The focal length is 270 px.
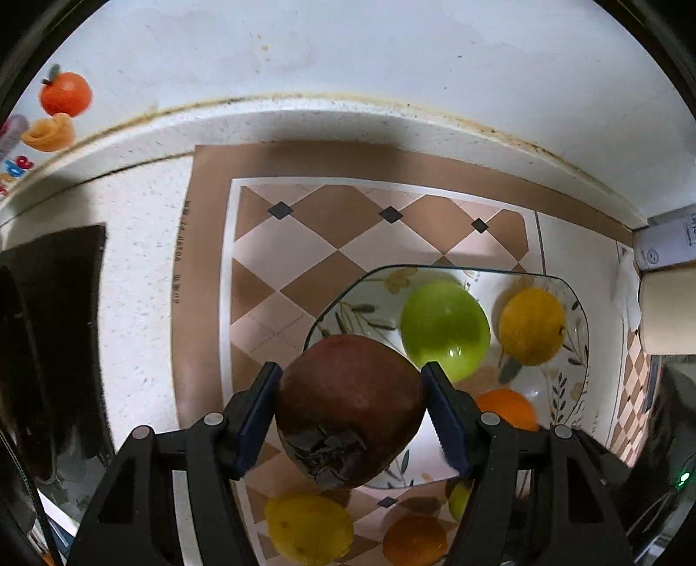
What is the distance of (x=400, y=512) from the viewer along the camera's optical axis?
17.7 centimetres

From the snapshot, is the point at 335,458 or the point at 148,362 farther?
the point at 148,362

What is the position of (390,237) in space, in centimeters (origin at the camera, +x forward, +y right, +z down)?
(19.5, 3.1, -4.3)

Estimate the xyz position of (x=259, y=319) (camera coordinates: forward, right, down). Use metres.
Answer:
(0.177, -0.062, 0.017)

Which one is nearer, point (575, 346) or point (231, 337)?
point (231, 337)

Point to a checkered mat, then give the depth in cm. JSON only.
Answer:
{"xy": [305, 257], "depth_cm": 18.5}

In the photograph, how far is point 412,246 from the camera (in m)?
0.197

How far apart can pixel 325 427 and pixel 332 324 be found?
0.089 meters

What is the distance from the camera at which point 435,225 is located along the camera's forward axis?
202mm

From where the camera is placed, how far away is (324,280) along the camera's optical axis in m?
0.186

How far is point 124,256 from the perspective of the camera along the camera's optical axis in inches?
6.44

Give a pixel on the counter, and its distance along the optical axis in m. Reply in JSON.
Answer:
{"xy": [135, 279], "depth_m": 0.164}

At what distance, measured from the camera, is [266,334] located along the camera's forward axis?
17.7cm

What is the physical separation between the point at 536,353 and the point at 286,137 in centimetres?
24.9

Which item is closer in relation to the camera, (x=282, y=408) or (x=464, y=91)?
(x=282, y=408)

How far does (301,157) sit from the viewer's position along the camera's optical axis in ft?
0.624

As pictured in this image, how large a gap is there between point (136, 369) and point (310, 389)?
0.588 ft

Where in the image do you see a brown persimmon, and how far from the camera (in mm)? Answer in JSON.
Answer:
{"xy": [348, 392], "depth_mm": 80}

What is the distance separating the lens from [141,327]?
162mm

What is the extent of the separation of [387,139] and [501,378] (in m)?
0.220
